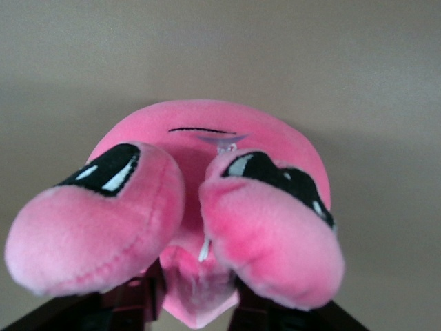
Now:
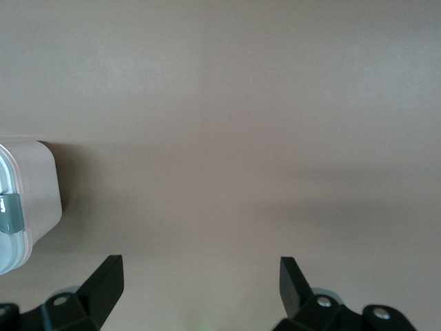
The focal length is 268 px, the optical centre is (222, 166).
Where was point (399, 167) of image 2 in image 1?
out of view
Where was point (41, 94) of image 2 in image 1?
out of view
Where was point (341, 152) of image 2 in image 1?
[387, 280]
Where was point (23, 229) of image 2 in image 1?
out of view
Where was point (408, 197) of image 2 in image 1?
out of view
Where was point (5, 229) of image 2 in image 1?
out of view
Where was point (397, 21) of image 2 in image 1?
out of view
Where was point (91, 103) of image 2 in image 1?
out of view
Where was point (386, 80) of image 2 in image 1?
out of view
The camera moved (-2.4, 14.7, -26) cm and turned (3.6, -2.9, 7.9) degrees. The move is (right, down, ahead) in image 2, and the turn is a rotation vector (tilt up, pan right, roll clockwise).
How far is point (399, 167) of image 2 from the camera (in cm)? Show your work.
Same point in image 1: out of view, so can't triangulate
Depth ≈ 54.0 cm
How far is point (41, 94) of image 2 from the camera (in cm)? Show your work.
Same point in image 1: out of view, so can't triangulate
Depth ≈ 53.2 cm
